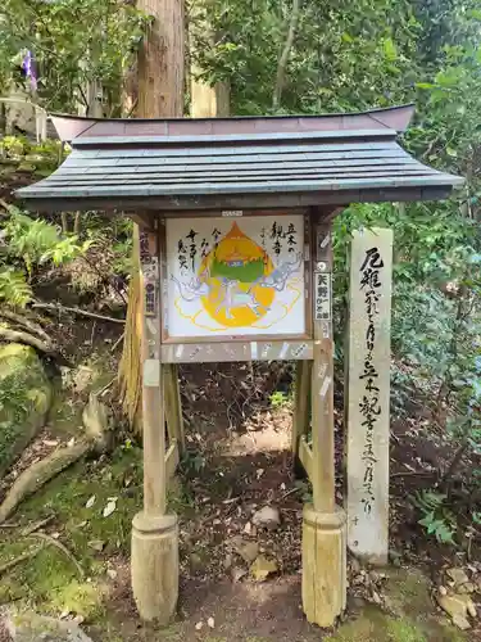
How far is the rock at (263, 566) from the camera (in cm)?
359.4
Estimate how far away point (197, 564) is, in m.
3.701
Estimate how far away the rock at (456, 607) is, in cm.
346.7
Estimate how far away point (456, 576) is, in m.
3.723
